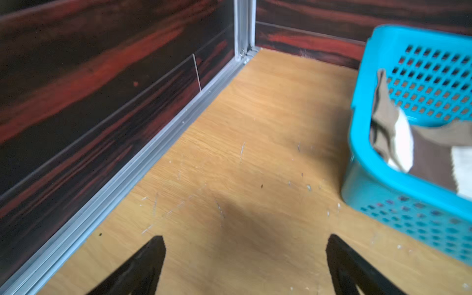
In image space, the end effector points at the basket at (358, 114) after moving up.
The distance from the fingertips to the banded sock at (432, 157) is 0.260 m.
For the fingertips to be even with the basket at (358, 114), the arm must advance 0.072 m.
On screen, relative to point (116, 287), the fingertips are higher.
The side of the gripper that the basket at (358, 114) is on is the right.
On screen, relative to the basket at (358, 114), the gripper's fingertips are lower.
